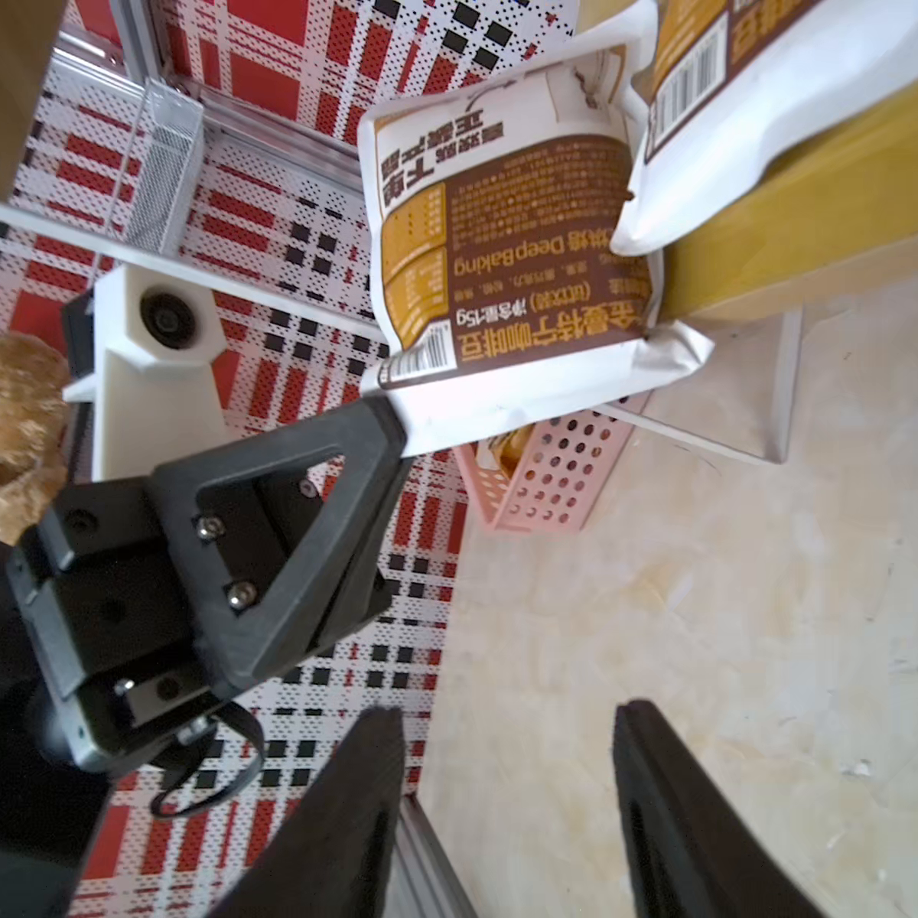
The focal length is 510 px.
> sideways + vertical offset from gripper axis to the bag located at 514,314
Move the gripper 0.2 centimeters to the right and 6.0 centimeters up.
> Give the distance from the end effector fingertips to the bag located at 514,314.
Looks like 8.6 centimeters.
